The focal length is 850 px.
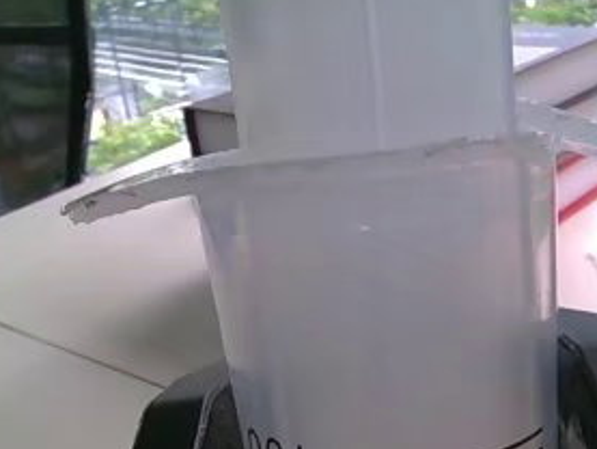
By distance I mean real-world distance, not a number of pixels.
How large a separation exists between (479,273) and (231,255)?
0.073ft

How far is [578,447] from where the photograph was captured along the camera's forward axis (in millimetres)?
74

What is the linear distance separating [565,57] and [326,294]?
1.792ft

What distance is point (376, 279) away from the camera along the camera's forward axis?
74 millimetres

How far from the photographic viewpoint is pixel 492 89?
0.08 meters

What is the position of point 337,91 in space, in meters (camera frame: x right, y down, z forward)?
(0.003, -0.011, 0.077)

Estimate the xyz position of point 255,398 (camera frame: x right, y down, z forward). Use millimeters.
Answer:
(-4, 17, 81)

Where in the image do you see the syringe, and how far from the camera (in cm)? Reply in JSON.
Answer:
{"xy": [389, 447], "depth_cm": 7.6}

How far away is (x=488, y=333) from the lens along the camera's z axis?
0.251 feet

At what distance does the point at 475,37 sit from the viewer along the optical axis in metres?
0.08

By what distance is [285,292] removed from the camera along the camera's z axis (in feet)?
0.25

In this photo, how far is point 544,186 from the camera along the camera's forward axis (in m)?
0.08

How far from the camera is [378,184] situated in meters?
0.07
